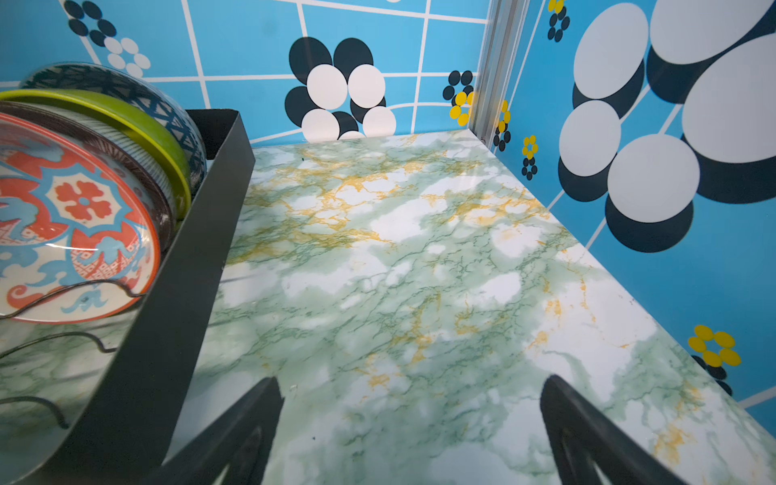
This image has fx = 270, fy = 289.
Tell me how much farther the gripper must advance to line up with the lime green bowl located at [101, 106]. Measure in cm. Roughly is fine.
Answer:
approx. 13 cm
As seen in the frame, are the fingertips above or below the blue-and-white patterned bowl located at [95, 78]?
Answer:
below
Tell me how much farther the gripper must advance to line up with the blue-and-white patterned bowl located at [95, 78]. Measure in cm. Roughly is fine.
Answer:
approx. 16 cm
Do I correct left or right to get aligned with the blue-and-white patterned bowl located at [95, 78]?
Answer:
left
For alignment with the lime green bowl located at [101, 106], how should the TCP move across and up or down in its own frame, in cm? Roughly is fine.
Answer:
left by 20 cm, up by 8 cm
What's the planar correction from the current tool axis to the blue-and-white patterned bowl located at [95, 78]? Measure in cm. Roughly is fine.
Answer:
left by 22 cm, up by 10 cm
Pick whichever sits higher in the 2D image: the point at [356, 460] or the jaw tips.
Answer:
the jaw tips
